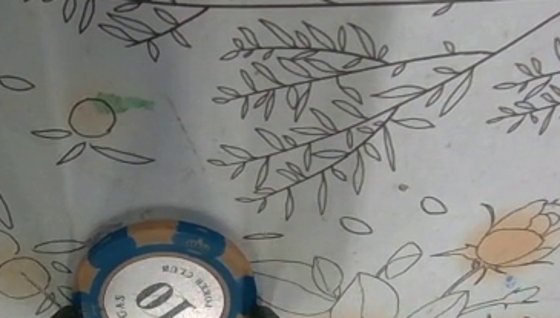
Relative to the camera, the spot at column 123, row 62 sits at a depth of 11.4 centimeters.
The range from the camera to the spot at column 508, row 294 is 15.5 centimeters.
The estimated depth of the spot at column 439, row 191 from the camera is 13.7 centimeters.
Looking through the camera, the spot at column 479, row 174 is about 13.7 centimeters away.
